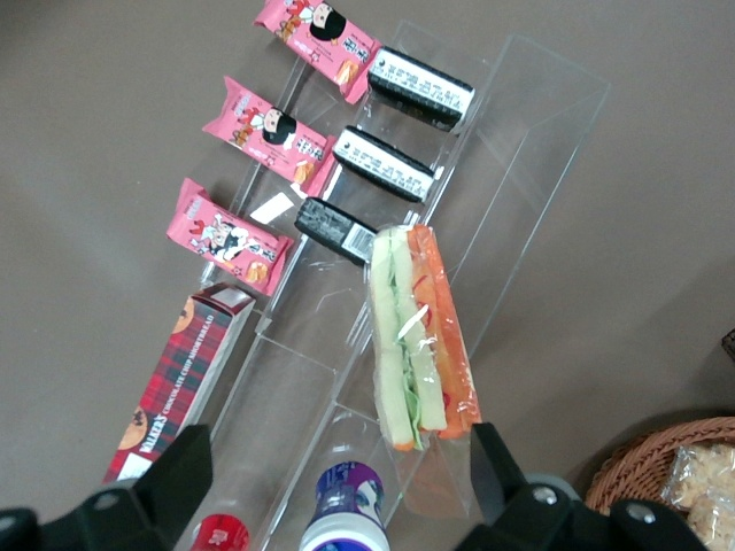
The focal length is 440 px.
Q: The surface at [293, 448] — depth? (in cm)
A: 48 cm
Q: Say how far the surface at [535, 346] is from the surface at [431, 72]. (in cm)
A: 30 cm
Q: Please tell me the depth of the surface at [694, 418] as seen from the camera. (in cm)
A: 48 cm
